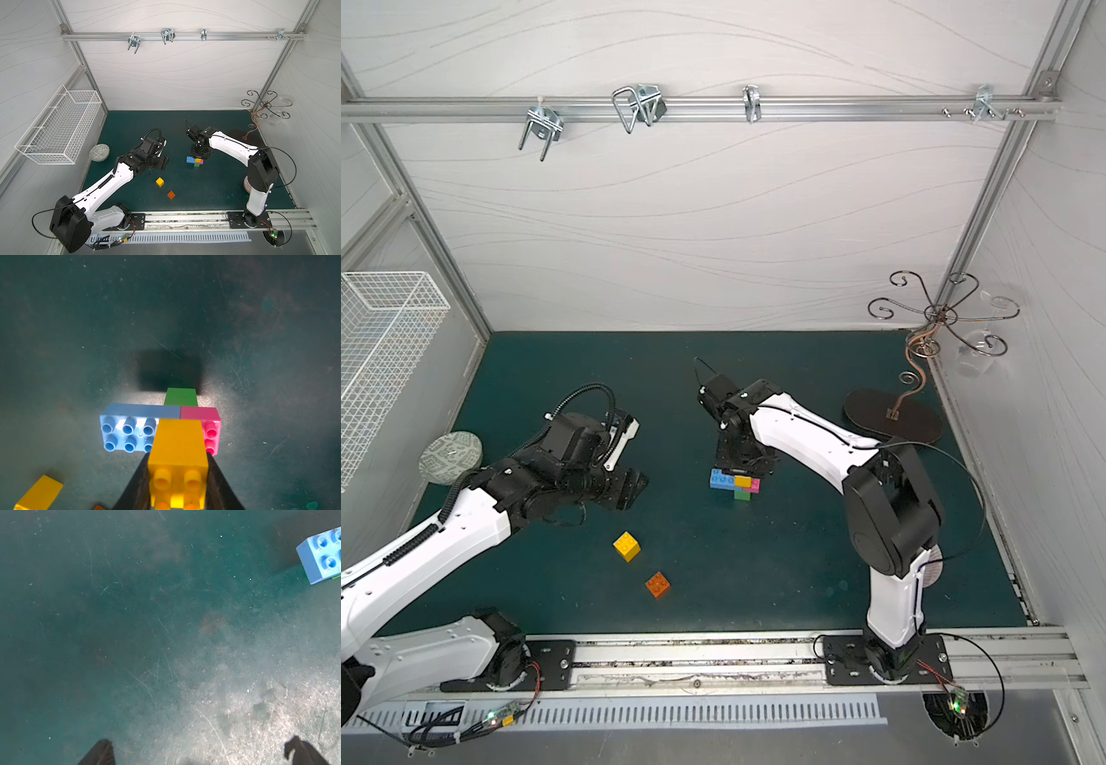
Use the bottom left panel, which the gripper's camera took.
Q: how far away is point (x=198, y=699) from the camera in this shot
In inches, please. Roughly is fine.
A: about 9 inches
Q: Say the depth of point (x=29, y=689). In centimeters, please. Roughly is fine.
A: about 23 centimeters
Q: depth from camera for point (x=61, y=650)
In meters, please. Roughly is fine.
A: about 0.23 meters
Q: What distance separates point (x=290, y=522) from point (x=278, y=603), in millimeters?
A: about 78 millimeters
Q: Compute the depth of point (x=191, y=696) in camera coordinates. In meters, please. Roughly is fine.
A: about 0.23 meters
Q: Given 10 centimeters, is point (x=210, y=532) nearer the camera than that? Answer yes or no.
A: no
